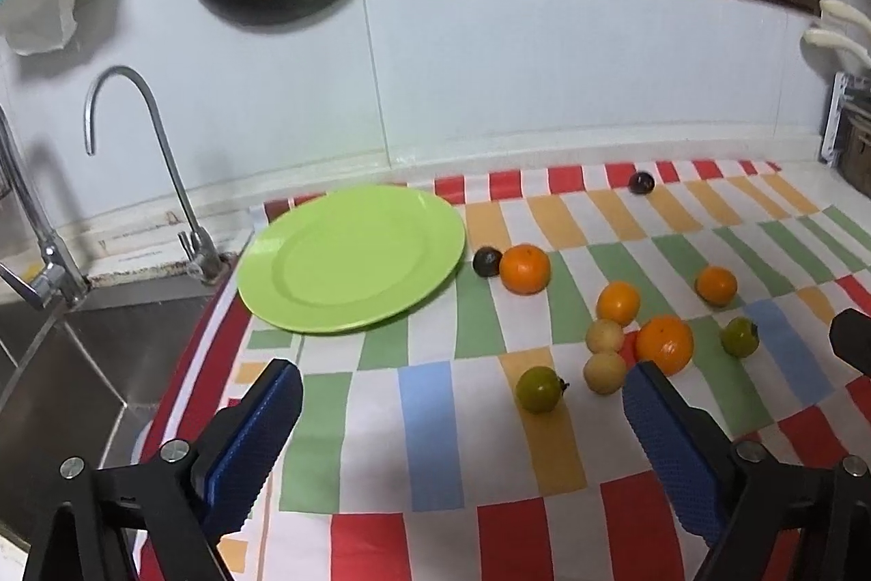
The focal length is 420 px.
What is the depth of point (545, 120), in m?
0.476
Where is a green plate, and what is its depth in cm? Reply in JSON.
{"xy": [347, 260], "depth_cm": 38.7}
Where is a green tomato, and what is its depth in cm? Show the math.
Position in the image: (540, 389)
Edge pixels: (522, 408), (555, 373)
Apparent size = √((555 - 522)² + (408 - 373)²) = 48 px
Real size ≈ 2.9 cm
Distance = focal length × real size / apparent size = 420 × 2.9 / 48 = 25.4 cm
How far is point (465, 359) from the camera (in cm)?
28.3
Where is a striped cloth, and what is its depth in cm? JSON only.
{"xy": [426, 525], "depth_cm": 18.5}
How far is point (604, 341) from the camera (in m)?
0.262
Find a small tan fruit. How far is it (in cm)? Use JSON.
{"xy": [605, 371], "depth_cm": 24.0}
